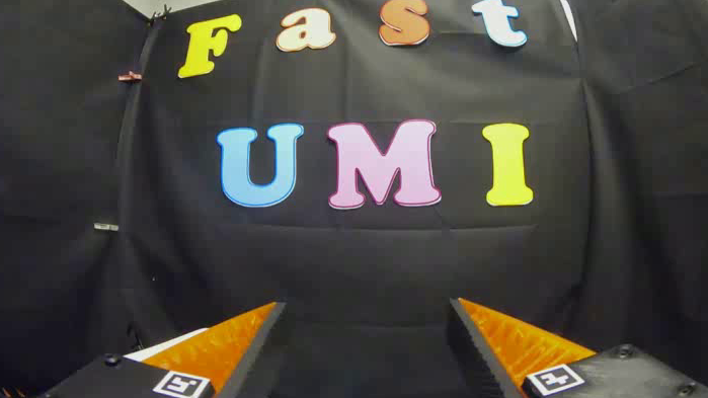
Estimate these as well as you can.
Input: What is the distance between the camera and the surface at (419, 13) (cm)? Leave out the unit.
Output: 109.6
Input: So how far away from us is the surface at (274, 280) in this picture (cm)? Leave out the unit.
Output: 103.6
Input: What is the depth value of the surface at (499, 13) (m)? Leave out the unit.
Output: 1.011
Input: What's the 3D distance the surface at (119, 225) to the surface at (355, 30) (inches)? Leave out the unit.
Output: 51.9
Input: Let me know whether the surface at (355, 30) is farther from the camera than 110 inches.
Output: No
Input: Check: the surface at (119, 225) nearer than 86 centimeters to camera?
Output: No
